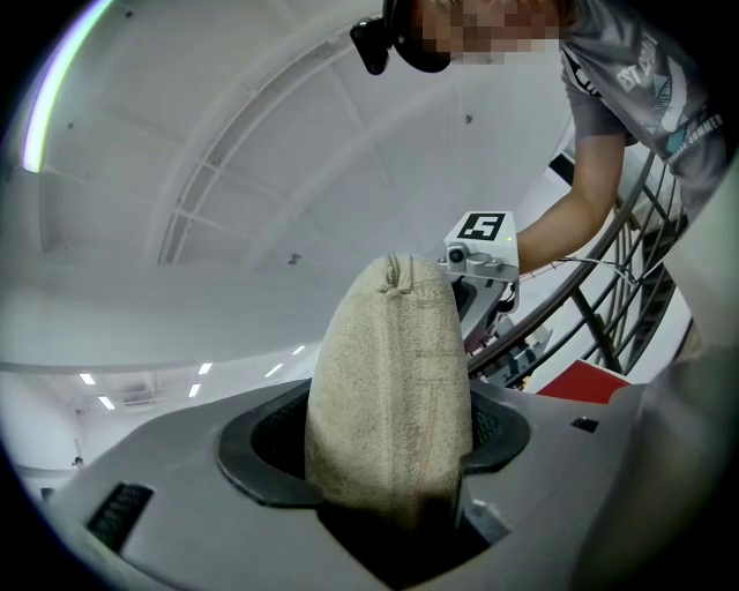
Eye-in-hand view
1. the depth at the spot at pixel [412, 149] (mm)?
approx. 2775 millimetres
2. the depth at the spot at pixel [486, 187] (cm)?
approx. 448.7 centimetres
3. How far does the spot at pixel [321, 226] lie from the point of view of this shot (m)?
approx. 3.279 metres
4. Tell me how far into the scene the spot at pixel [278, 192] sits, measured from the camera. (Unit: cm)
approx. 224.8 centimetres
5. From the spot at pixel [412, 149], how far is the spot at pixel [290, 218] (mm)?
approx. 2679 millimetres
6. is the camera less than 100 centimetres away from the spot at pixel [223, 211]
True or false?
false
